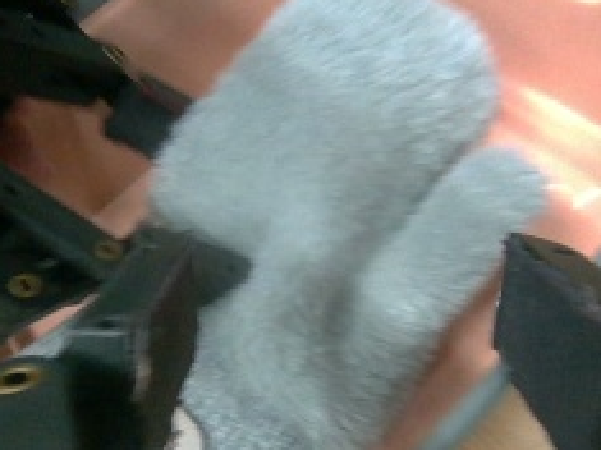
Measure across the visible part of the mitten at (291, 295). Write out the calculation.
True size ≈ 9.4 cm
Opposite edges: (151, 196), (414, 382)
Size in the image = √((414 − 151)² + (382 − 196)²) = 322 px
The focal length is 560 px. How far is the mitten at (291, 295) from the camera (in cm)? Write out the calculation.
Depth = focal length × true size / size in the image = 560 × 9.4 / 322 = 16.3 cm
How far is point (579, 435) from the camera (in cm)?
7.7
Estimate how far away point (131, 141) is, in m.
0.179
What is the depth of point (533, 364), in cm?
8.9
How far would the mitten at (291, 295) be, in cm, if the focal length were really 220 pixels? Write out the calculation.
Depth = focal length × true size / size in the image = 220 × 9.4 / 322 = 6.4 cm
